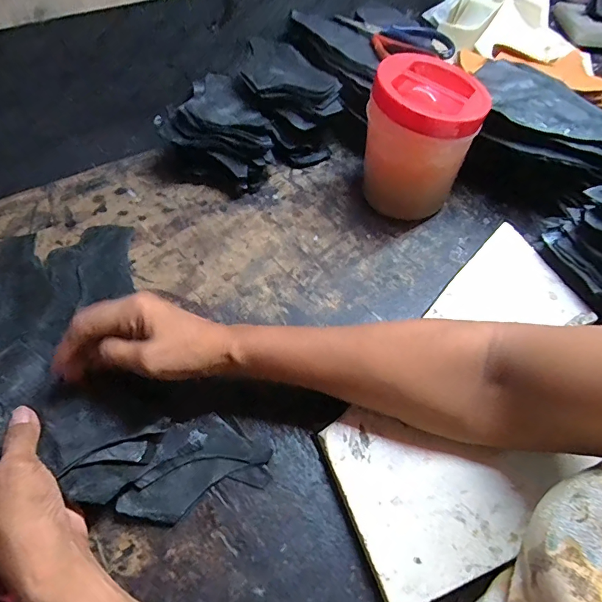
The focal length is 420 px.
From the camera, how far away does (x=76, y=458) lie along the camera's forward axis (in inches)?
12.45

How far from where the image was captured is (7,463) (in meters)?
0.278

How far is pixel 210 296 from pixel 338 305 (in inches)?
5.40

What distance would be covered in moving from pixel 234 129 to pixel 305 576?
0.457m

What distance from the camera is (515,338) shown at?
0.298 meters

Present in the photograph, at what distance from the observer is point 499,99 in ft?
1.547

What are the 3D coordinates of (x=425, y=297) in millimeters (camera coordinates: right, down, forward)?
(135, -4, 447)

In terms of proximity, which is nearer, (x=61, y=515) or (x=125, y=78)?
(x=61, y=515)

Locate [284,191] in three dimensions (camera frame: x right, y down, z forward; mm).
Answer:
(-21, -144, 543)

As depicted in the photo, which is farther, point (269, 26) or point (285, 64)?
point (269, 26)

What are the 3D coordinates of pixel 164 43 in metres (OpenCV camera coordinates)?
(-0.184, -0.349, 0.562)

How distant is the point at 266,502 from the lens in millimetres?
332

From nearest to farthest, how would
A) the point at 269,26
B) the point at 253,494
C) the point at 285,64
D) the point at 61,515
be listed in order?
1. the point at 61,515
2. the point at 253,494
3. the point at 285,64
4. the point at 269,26

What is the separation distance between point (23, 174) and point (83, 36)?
0.667 feet

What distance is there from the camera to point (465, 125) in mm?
406

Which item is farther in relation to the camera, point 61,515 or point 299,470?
point 299,470

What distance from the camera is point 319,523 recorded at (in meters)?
0.323

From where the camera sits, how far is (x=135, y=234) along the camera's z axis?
0.495m

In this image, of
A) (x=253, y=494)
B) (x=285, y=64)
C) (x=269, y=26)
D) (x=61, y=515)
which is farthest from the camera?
(x=269, y=26)

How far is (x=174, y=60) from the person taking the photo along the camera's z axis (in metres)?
0.582

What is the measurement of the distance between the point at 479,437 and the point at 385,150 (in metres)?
0.305

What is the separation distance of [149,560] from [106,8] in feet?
1.956

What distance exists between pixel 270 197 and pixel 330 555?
399mm
